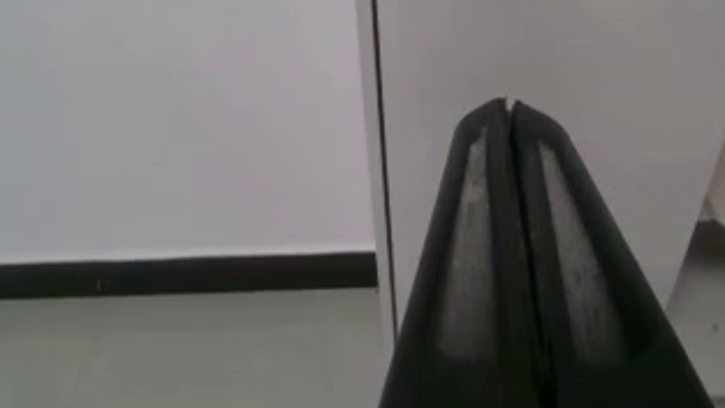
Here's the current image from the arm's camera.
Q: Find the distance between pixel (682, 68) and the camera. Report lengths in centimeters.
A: 45.4 centimeters.
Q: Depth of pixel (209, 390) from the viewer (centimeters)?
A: 95.8 centimeters.
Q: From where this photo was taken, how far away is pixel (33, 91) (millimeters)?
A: 821 millimeters.
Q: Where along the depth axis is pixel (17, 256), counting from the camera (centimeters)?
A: 100.9 centimeters.
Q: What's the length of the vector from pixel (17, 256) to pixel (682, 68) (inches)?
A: 33.6 inches.
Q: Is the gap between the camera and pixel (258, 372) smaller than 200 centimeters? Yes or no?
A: Yes.
